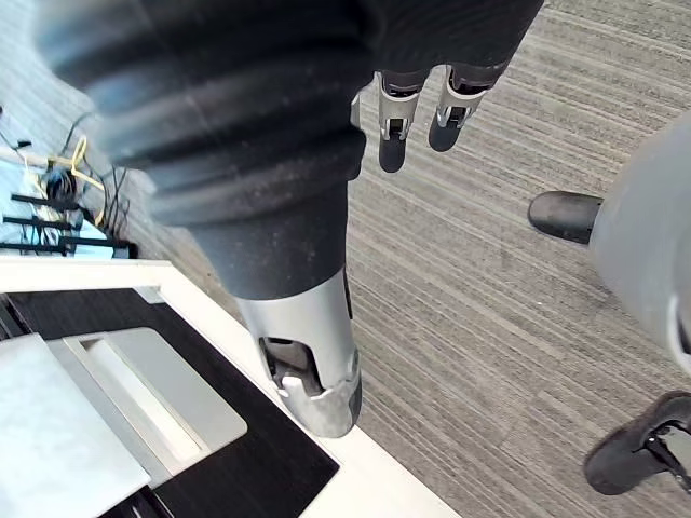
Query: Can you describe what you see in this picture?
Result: Black and silver robotic fingers hang over a grey striped carpet, next to a white-edged unit with a black interior and a light grey item in it, with some cables in the background.
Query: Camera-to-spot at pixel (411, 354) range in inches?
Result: 24.1 inches, roughly.
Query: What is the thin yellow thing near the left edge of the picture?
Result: It looks like a yellow cable, among some black ones.
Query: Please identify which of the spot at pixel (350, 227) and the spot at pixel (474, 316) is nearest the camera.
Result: The closer one is the spot at pixel (474, 316).
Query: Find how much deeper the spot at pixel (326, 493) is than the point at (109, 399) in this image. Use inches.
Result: Roughly 3.4 inches.
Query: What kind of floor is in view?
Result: Grey striped carpet
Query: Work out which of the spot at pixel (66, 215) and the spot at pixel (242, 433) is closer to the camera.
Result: The spot at pixel (242, 433) is nearer the lens.
